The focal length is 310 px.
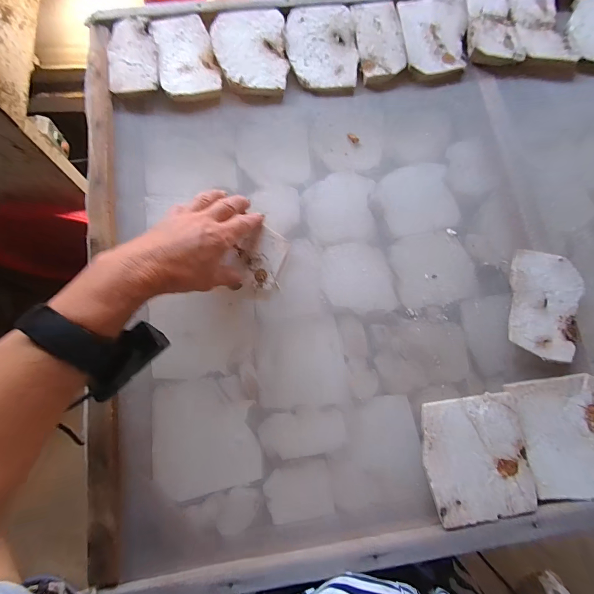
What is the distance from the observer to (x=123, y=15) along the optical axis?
15.62 inches

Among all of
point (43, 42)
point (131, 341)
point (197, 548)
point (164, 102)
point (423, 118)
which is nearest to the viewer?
point (131, 341)

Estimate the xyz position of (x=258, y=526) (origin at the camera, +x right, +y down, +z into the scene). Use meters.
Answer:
(-0.040, 0.240, 0.322)

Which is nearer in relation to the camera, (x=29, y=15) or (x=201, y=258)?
(x=201, y=258)

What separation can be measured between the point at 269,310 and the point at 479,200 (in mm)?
309

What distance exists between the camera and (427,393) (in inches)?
14.63

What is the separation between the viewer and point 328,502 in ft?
1.071

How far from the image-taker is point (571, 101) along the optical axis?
432mm

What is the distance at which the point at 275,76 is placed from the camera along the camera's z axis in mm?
403

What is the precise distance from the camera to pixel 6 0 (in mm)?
604

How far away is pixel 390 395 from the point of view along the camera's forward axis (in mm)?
378

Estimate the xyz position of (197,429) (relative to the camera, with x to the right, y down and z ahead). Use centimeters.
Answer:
(-11.4, 15.1, 35.2)

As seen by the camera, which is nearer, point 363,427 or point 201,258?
point 201,258

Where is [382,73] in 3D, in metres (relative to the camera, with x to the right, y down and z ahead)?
(0.113, -0.296, 0.409)

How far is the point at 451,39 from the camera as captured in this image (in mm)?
410

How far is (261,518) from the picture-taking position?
32.5 cm

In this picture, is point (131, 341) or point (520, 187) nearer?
point (131, 341)

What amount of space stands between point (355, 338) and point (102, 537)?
0.320m

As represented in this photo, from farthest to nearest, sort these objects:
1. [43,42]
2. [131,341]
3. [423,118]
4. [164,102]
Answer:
[43,42] → [423,118] → [164,102] → [131,341]

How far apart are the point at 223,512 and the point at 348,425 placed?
0.529 ft

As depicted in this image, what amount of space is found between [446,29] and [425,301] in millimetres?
367

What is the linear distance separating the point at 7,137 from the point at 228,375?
2.326ft

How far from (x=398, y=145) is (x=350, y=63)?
123mm
